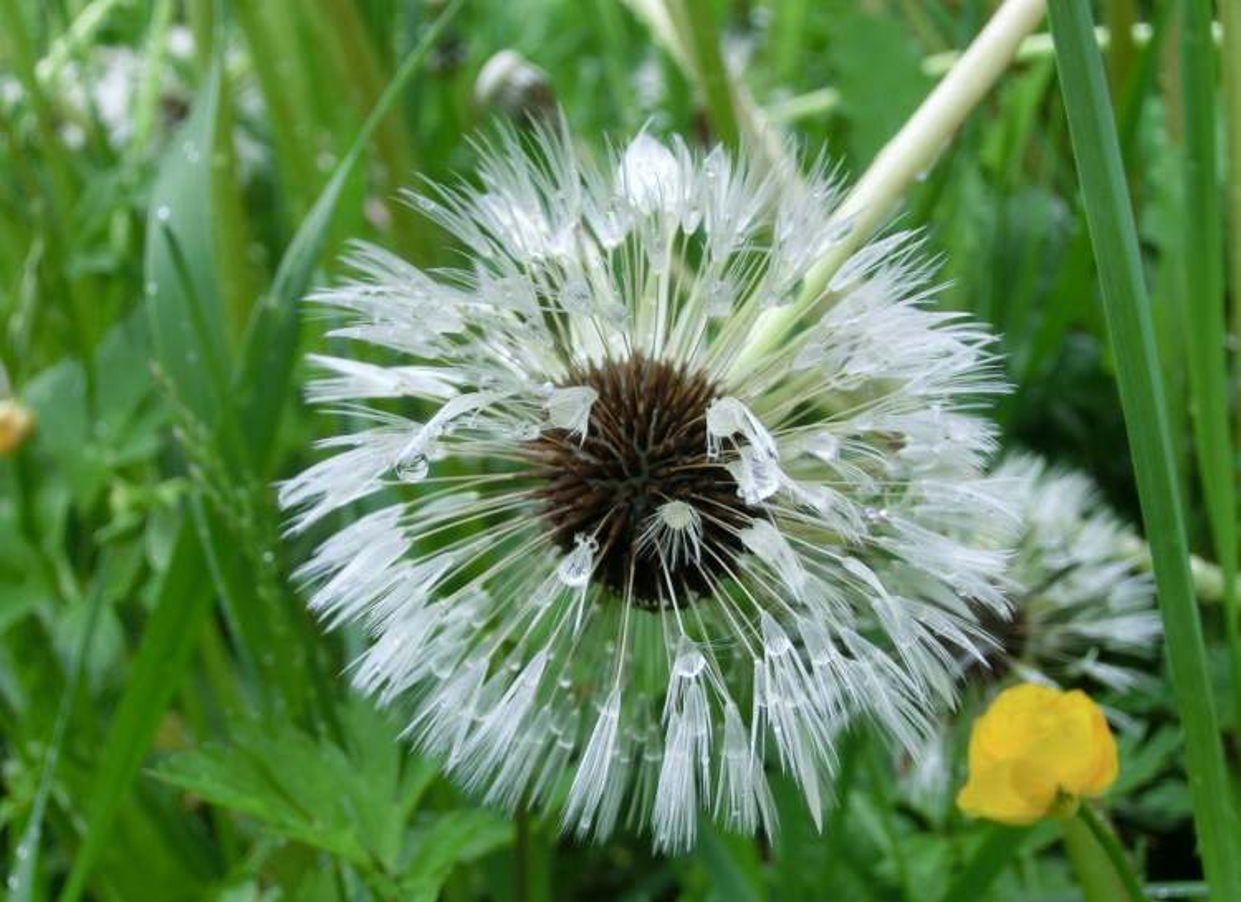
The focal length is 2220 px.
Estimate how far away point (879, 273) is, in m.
0.14
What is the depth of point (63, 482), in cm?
21.0
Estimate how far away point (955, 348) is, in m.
0.13
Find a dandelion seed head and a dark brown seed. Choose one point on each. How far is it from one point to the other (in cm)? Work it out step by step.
Dandelion seed head: at (654, 487), depth ≈ 14.0 cm
Dark brown seed: at (639, 477), depth ≈ 14.2 cm
Difference in the image plane ≈ 0.1 cm
Depth difference = 14.2 - 14.0 = 0.2 cm
Straight-line distance = sqrt(difference in the image plane^2 + depth difference^2) = sqrt(0.1^2 + 0.2^2) = 0.2 cm
